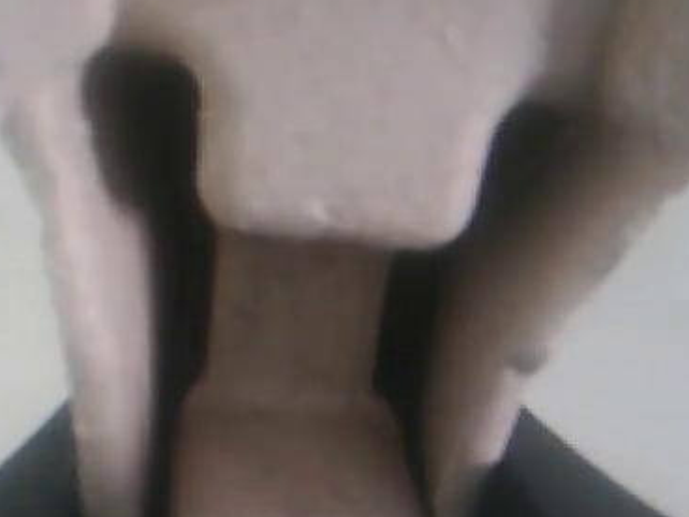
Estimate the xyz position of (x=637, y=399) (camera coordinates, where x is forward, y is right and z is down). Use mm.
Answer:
(335, 103, 50)

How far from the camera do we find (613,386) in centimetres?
33.5

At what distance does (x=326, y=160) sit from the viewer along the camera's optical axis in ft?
0.262

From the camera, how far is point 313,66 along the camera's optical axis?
0.251 ft

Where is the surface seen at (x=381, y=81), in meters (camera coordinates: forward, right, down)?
(0.078, 0.003, -0.015)

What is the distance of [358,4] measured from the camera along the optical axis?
7.5 centimetres

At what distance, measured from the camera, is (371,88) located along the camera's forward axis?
7.8cm

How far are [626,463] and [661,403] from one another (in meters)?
0.024

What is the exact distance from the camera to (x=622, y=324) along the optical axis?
33.5cm

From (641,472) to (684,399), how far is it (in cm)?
3.0

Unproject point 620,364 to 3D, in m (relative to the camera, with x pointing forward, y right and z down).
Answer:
(0.335, 0.097, 0.037)

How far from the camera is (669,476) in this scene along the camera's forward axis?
0.335 metres

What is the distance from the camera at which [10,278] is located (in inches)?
13.68

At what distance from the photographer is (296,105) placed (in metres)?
0.078
